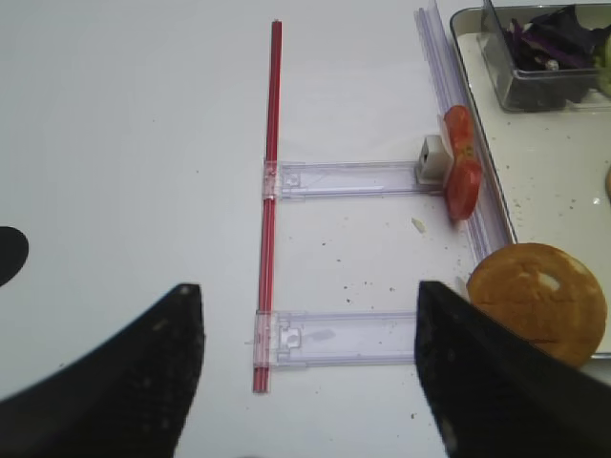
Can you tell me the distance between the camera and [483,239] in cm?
34.7

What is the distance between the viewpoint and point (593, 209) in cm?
35.8

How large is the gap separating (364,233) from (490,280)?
0.097 m

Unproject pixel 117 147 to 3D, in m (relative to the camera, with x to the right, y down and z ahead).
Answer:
(-0.159, -0.051, 0.397)

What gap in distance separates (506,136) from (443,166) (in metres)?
0.085

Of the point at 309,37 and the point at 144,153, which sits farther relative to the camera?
the point at 309,37

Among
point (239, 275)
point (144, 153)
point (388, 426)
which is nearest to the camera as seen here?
point (388, 426)

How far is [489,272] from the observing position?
0.293 meters

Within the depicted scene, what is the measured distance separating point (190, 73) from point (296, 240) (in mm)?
203

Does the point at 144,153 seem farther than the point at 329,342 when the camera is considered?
Yes

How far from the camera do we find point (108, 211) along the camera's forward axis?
1.192ft

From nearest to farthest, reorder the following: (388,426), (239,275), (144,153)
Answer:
(388,426), (239,275), (144,153)

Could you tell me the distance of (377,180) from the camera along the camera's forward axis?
0.377 meters

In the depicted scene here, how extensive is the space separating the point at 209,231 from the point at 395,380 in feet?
0.551

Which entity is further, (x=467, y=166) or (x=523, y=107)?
(x=523, y=107)

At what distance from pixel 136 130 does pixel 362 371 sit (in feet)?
0.891

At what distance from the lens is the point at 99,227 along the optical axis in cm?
35.6

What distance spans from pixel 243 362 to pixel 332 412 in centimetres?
6.4

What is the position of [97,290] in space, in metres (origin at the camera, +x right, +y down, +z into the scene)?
(-0.146, 0.058, 0.330)

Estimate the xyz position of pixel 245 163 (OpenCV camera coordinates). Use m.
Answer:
(-0.050, -0.036, 0.386)

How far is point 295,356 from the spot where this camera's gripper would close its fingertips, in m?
0.198

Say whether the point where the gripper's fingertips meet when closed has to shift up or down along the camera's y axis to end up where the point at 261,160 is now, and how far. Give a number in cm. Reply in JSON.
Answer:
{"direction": "up", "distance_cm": 6.7}

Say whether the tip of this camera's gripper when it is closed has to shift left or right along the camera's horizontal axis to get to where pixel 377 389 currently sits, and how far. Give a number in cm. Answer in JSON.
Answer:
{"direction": "right", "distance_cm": 4.4}

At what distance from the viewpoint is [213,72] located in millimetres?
440

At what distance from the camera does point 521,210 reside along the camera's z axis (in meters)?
0.357

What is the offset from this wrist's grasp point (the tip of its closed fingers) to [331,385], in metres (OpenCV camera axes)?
(0.015, 0.085, 0.176)

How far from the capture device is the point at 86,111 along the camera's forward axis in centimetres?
41.9
